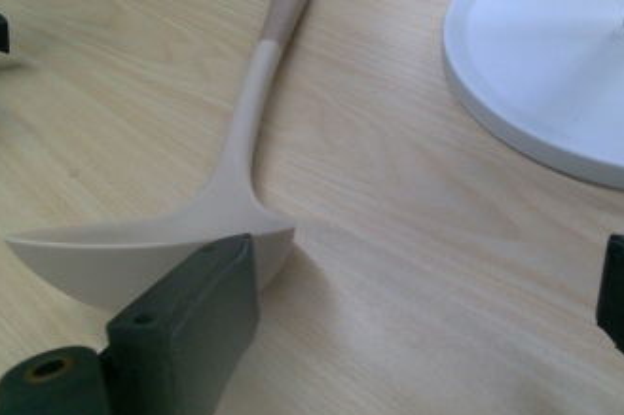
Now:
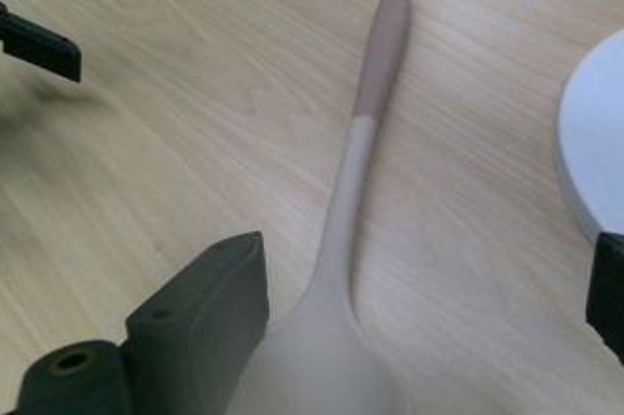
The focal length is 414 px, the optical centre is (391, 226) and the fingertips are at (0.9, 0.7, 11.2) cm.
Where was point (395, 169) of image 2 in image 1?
[299, 87]
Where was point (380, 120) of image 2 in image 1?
[285, 49]
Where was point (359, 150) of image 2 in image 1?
[261, 66]
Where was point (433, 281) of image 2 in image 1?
[331, 166]
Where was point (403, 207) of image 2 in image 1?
[305, 114]
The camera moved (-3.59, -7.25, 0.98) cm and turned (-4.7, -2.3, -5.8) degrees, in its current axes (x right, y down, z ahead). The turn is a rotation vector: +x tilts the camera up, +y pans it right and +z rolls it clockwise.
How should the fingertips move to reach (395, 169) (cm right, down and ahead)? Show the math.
Match in image 1: (299, 87)
Lens distortion: small
Corrected for the turn = (299, 87) rotated by (4.7, 2.3, 5.8) degrees = (330, 41)
Parallax in y = 41 - 169 = -128 px
Pixels from centre = 41 - 226 = -185 px
Depth = (focal length * move down - pixels from centre * move ahead) / parallax = (414 * (-7.25) - (-185) * 0.98) / (-128) = (-3001.5 - (-181.3)) / (-128) = -2820.2 / (-128) = 22.0 cm
Right of the camera = (x - centre x) * depth / focal length = (395 - 391) * 22.0 / 414 = 0.2 cm
Down from the camera = (y - centre y) * depth / focal length = (169 - 226) * 22.0 / 414 = -3.0 cm
From the fingertips = (right, down, depth) - fingertips = (0.2, -3.0, 22.0) - (0.9, 0.7, 11.2) = (-0.7, -3.7, 10.8) cm
If I closed now, would that point be between the fingertips? no
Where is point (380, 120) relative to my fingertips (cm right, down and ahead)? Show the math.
Match in image 1: (285, 49)
Lens distortion: small
Corrected for the turn = (285, 49) rotated by (4.7, 2.3, 5.8) degrees = (319, 0)
Parallax in y = 0 - 120 = -120 px
Pixels from centre = 0 - 226 = -226 px
Depth = (focal length * move down - pixels from centre * move ahead) / parallax = (414 * (-7.25) - (-226) * 0.98) / (-120) = (-3001.5 - (-221.48)) / (-120) = -2780.02 / (-120) = 23.2 cm
Right of the camera = (x - centre x) * depth / focal length = (380 - 391) * 23.2 / 414 = -0.6 cm
Down from the camera = (y - centre y) * depth / focal length = (120 - 226) * 23.2 / 414 = -5.9 cm
From the fingertips = (right, down, depth) - fingertips = (-0.6, -5.9, 23.2) - (0.9, 0.7, 11.2) = (-1.5, -6.6, 12.0) cm
If I closed now, would that point be between the fingertips? no
